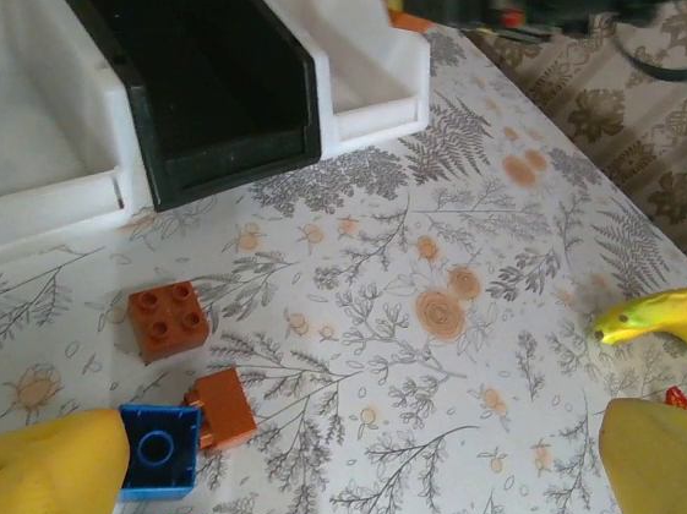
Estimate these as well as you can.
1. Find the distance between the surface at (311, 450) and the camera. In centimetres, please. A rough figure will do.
25 centimetres from the camera.
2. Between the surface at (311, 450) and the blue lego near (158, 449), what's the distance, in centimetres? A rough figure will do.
That's roughly 9 centimetres.
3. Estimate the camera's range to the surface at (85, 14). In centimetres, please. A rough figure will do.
The camera is 24 centimetres from the surface at (85, 14).
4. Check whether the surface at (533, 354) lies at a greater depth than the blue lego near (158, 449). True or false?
True.
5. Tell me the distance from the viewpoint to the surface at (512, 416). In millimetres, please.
316 millimetres from the camera.
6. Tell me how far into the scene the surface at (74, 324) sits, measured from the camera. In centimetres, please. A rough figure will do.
Estimated at 24 centimetres.
